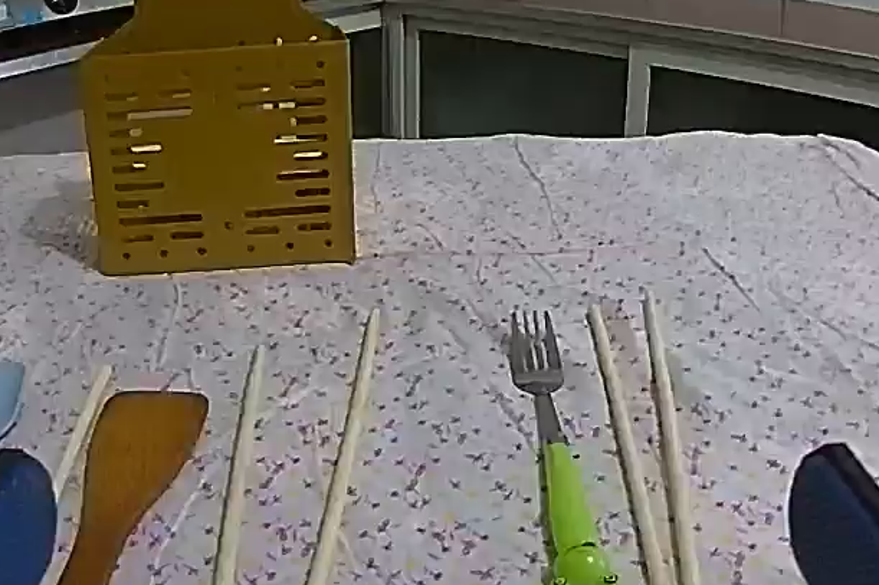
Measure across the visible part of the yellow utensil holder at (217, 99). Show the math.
Physical size ≈ 15.0 cm
Opposite edges: (84, 130), (349, 112)
Size in the image = √((349 − 84)² + (130 − 112)²) = 266 px
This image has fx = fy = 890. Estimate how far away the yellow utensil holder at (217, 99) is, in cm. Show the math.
Depth = focal length × physical size / size in the image = 890 × 15.0 / 266 = 50.2 cm
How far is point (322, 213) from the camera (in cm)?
51.2
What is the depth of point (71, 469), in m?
0.328
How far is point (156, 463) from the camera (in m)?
0.331
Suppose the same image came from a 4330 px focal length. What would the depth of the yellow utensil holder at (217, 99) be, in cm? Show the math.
Depth = focal length × physical size / size in the image = 4330 × 15.0 / 266 = 244.2 cm
